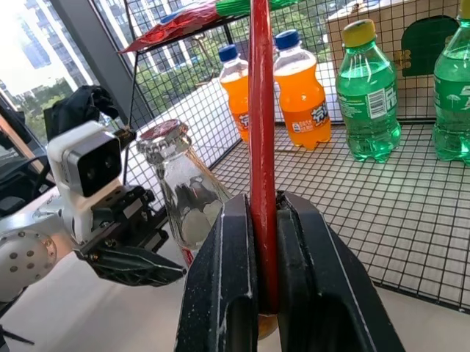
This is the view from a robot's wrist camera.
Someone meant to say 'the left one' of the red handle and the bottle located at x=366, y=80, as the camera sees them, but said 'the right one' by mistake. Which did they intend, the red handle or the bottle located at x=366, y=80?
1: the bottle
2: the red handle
2

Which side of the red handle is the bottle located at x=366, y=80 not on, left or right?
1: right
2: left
2

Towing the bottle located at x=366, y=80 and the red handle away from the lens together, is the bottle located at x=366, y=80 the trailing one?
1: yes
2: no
2

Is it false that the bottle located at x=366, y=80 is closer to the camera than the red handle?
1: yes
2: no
1

